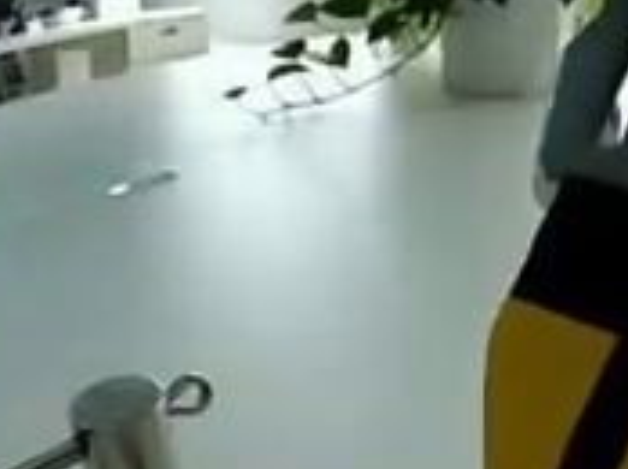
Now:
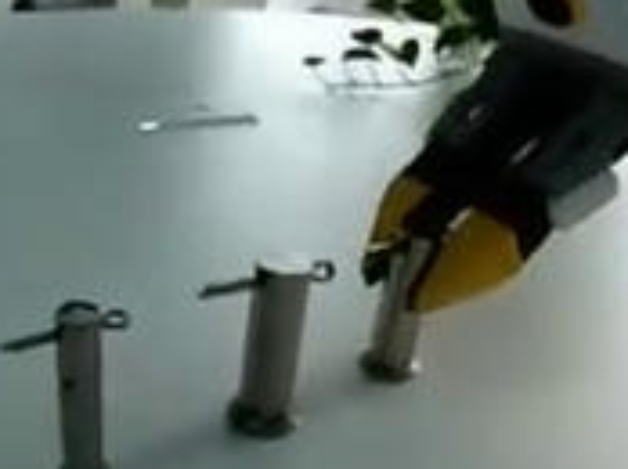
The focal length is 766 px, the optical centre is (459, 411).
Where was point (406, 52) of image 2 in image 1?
[336, 55]
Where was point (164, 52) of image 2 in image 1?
[75, 127]
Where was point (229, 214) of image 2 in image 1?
[137, 302]
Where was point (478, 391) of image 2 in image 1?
out of view
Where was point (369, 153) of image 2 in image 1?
[315, 176]
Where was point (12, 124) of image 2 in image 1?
out of view
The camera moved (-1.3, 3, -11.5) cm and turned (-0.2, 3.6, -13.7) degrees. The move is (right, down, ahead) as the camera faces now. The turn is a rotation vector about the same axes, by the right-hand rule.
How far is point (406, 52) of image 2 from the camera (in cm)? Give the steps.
Same point in image 1: (336, 55)
Lens distortion: too large to triangulate
Estimated depth: about 72.5 cm
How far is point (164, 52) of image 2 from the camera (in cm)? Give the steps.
Same point in image 1: (75, 127)
Lens distortion: too large to triangulate
Estimated depth: about 75.7 cm
